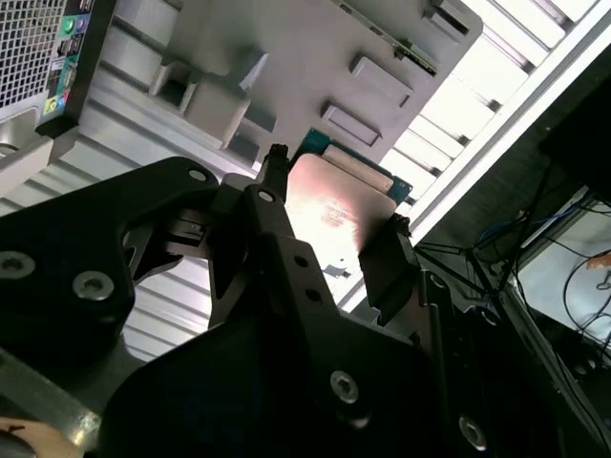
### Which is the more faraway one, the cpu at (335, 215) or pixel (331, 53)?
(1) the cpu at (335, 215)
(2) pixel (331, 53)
(2) pixel (331, 53)

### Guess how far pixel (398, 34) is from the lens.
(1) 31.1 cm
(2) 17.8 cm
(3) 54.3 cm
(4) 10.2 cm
(1) 31.1 cm

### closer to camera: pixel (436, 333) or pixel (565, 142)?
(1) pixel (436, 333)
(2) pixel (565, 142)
(1) pixel (436, 333)

